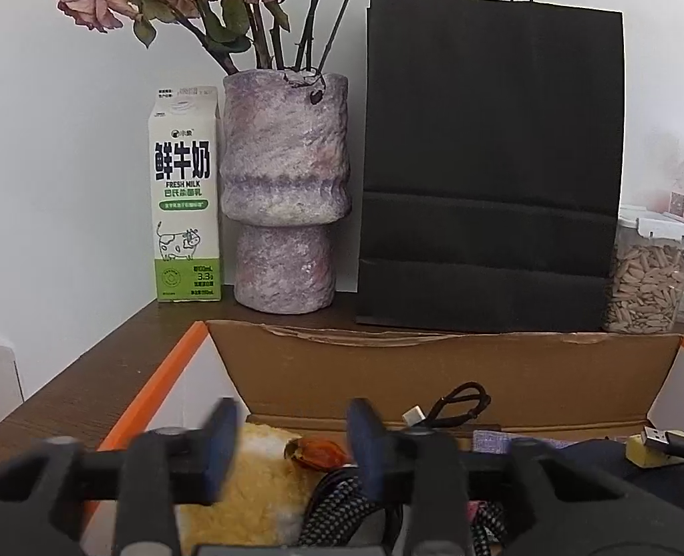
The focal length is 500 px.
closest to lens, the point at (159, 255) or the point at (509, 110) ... the point at (509, 110)
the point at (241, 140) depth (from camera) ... 462 millimeters
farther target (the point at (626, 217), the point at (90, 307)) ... the point at (90, 307)
